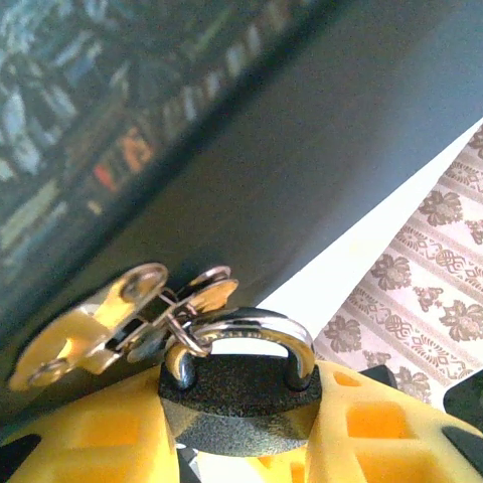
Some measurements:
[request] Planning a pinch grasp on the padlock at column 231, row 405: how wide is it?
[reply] About 0.032 m.
